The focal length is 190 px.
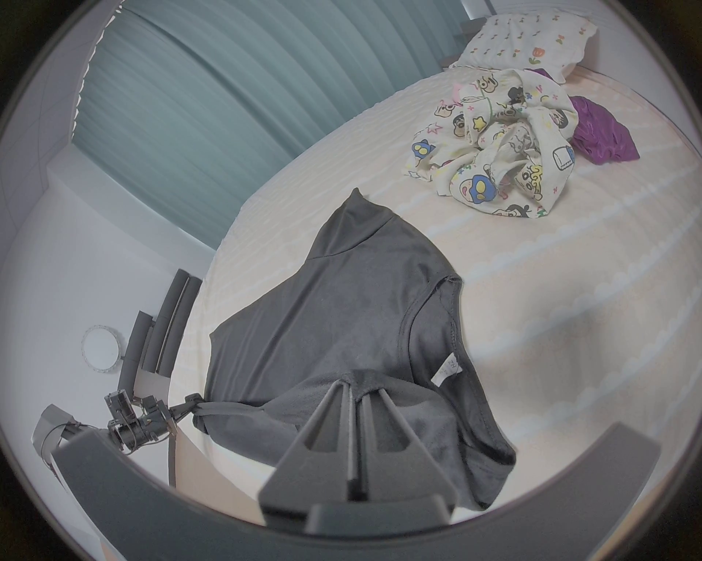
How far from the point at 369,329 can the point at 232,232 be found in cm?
115.8

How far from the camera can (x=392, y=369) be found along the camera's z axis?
0.18 m

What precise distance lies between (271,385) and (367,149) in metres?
0.61

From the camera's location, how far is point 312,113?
41.14 inches

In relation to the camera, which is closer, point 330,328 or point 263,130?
point 330,328

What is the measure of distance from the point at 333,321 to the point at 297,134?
150.7 cm

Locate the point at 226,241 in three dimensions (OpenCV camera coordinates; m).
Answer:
(-0.750, -0.231, 1.006)

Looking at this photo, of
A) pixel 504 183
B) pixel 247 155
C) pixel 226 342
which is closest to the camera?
pixel 504 183

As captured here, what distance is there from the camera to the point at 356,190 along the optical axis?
334 millimetres

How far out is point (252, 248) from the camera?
615mm

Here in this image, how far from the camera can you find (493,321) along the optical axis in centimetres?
15.0

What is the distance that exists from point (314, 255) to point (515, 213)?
0.31 m

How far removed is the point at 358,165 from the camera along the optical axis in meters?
0.45

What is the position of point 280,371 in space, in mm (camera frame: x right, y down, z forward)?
(-108, 139, 264)

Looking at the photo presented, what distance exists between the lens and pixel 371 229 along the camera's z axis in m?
0.29

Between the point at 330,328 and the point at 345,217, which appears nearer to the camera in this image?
the point at 330,328

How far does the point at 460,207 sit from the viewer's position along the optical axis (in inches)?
8.86

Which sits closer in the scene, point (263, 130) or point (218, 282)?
point (218, 282)

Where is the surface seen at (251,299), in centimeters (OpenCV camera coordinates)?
(-24.7, 4.7, 43.5)

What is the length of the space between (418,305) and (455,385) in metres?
0.09

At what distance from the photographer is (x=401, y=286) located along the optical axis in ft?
0.71

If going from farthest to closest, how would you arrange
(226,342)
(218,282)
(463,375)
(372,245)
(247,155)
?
(247,155)
(218,282)
(226,342)
(372,245)
(463,375)

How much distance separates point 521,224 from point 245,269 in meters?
0.66
